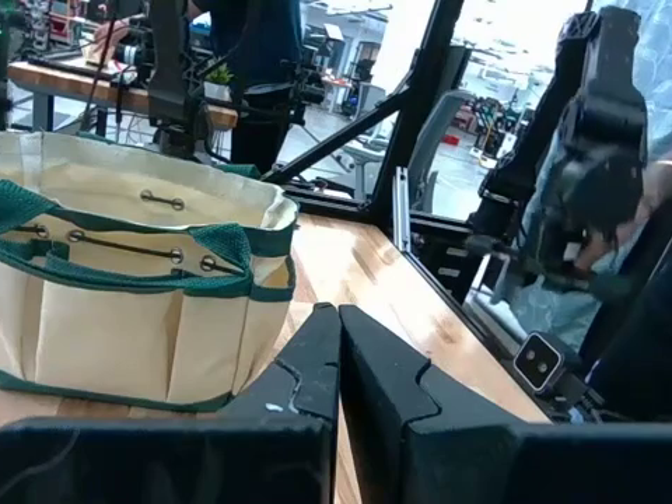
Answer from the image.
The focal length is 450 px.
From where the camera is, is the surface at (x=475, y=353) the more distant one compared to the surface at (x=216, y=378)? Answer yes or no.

Yes

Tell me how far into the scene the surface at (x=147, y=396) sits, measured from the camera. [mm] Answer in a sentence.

That's 283 mm.

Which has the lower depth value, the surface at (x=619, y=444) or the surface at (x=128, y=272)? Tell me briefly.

The surface at (x=619, y=444), it seems.

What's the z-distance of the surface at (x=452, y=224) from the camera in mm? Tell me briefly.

Close to 917 mm.

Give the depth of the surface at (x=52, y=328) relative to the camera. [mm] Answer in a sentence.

That's 242 mm.

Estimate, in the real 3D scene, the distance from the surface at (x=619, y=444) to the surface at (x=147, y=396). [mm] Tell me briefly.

Just about 297 mm.

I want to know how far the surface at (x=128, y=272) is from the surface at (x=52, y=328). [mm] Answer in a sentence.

That's roughly 57 mm.

